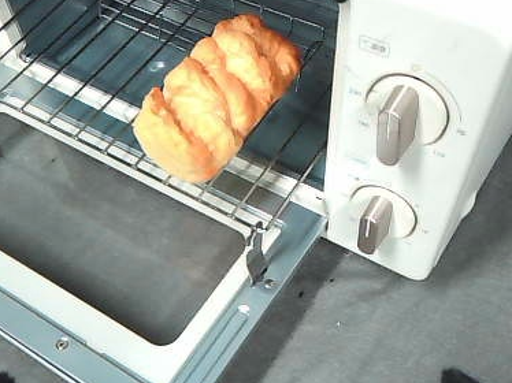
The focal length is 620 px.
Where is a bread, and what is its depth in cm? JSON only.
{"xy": [193, 125], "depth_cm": 32.6}
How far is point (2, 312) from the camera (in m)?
0.36
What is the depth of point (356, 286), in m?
0.40
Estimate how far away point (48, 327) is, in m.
0.35
